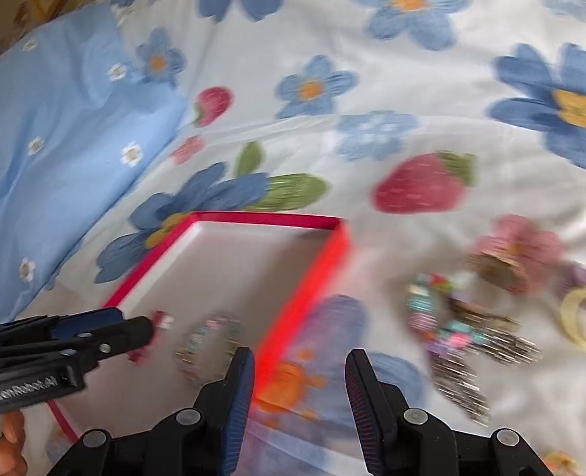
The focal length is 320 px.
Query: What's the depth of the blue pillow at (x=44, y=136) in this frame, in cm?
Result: It's 58.5cm away.
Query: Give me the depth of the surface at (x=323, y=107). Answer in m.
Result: Somewhere near 0.479m.
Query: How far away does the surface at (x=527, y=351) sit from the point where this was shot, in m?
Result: I'd estimate 0.150m.
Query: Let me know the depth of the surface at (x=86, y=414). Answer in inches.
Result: It's 8.8in away.
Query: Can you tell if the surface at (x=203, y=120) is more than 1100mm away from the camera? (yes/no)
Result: no
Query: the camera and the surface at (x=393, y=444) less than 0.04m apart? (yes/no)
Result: no
